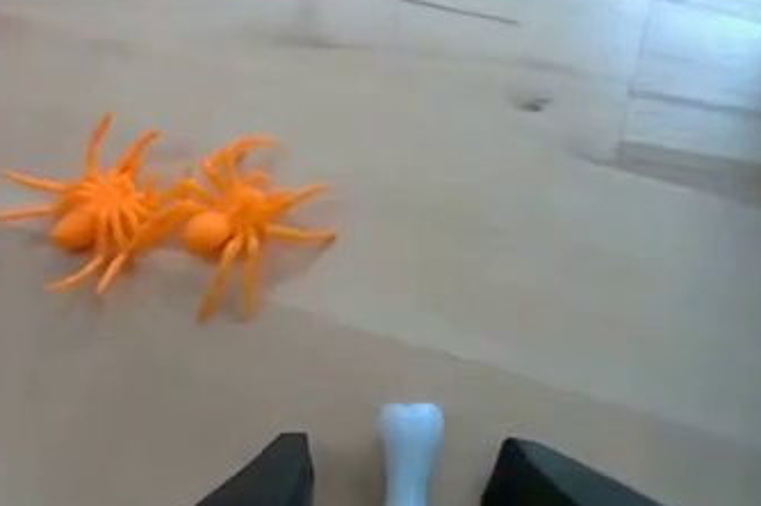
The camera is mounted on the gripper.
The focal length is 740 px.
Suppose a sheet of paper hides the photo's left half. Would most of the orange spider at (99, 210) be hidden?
Yes

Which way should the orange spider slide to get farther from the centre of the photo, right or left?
Left

